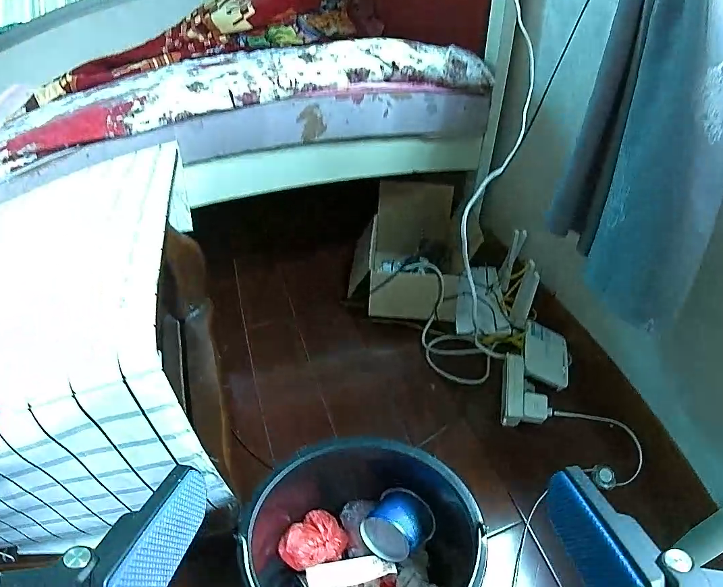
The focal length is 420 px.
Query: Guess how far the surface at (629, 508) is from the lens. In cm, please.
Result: 54.7 cm.
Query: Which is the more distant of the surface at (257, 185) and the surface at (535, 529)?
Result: The surface at (257, 185).
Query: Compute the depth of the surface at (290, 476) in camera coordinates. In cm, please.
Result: 40.7 cm.
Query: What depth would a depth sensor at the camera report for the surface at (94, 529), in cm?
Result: 36.7 cm.
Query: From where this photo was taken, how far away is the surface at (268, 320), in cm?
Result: 92.6 cm.
